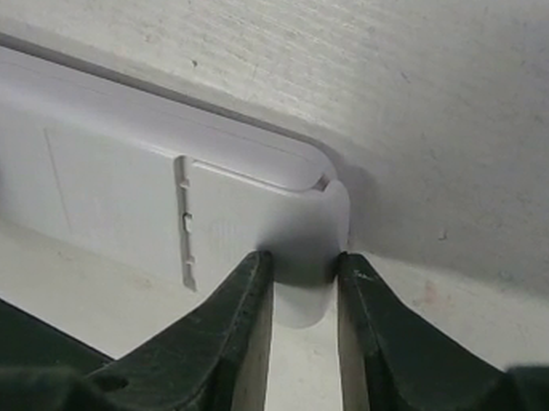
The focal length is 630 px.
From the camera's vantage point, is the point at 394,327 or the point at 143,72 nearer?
the point at 394,327

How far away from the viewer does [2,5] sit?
15.6 centimetres

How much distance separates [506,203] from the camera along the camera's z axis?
12.8 centimetres

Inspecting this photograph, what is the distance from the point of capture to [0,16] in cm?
15.8

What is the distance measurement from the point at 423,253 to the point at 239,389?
79 mm

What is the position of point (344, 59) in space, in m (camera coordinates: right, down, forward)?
(0.014, -0.029, 0.122)

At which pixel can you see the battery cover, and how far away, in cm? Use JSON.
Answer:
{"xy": [261, 211], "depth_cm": 13.8}

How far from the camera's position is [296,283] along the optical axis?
15.1 cm

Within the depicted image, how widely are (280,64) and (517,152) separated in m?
0.051

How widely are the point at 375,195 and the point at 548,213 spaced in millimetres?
37

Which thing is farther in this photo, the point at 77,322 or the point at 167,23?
the point at 77,322

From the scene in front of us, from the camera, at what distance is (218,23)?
0.130 meters

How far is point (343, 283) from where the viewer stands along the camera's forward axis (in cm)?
12.1

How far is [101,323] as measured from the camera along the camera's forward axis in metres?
0.251

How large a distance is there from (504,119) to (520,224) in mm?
26

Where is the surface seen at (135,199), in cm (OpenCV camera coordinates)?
(-3.3, -0.2, 15.4)

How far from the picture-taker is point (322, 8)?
0.385 feet
